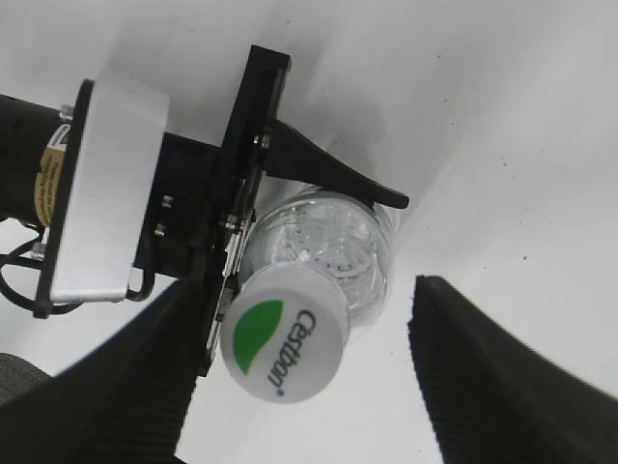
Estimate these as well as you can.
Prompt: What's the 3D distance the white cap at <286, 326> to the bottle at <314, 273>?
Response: About 1.9 cm apart.

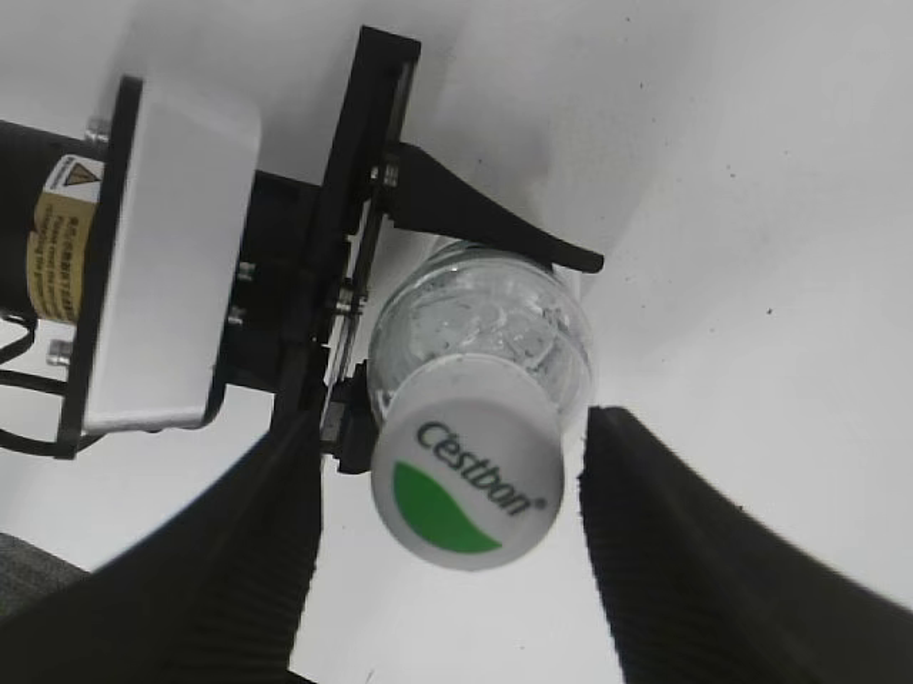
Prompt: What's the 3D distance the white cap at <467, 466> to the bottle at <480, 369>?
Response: About 1.8 cm apart.

